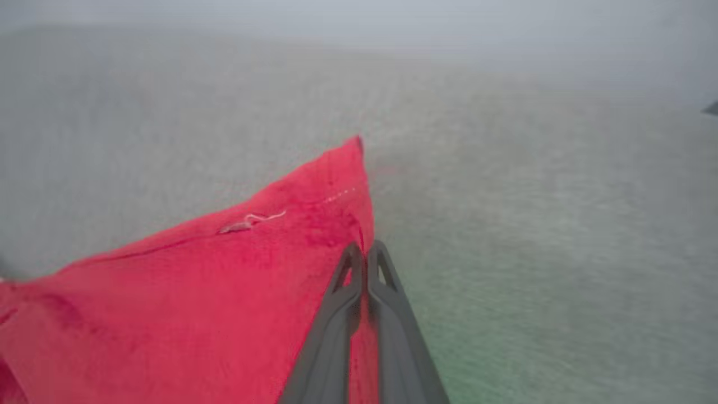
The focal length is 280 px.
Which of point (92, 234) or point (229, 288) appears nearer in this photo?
point (229, 288)

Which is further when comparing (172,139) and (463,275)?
(172,139)

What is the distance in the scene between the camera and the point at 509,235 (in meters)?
0.170

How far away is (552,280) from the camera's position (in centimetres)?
15.7

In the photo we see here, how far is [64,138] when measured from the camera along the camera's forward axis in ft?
0.896

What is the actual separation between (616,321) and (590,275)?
26mm

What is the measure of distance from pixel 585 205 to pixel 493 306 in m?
0.087

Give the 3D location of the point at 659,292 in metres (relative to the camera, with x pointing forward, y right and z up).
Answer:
(0.145, 0.169, -0.052)

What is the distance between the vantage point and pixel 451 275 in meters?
0.167

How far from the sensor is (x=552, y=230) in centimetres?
16.7

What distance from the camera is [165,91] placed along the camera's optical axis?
26.5cm

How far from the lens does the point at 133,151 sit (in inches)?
9.61

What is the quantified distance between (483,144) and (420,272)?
0.100 metres

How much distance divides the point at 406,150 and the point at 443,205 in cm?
4.8

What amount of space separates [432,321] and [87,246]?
27.7cm

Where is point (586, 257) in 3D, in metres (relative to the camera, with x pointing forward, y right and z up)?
(0.159, 0.135, -0.034)

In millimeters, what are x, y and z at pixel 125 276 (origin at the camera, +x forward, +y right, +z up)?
(168, -145, -48)

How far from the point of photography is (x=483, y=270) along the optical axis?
0.165 m

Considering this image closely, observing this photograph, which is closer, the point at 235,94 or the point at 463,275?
the point at 463,275

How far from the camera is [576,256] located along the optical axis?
160mm

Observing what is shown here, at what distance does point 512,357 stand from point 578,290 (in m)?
0.054
